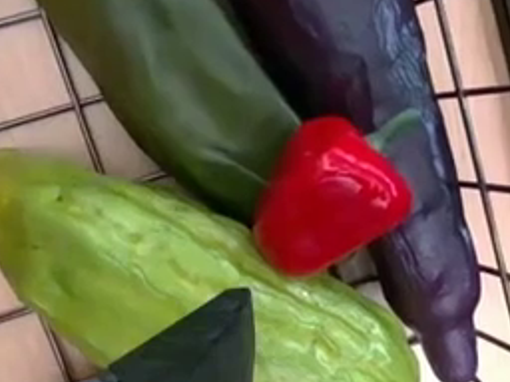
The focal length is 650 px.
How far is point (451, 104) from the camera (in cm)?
20.1
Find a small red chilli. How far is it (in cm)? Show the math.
Location: (333, 188)
Opposite edges: (259, 246), (380, 152)
Size in pixels = √((380 − 259)² + (246 − 152)²) = 153 px
Physical size ≈ 3.6 cm
Depth = focal length × physical size ÷ size in pixels = 650 × 3.6 ÷ 153 = 15.3 cm
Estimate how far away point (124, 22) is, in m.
0.15
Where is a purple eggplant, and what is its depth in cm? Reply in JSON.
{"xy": [325, 54], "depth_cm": 15.6}
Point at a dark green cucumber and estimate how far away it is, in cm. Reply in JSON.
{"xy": [140, 24], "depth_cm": 14.9}
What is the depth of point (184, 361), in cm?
7.8
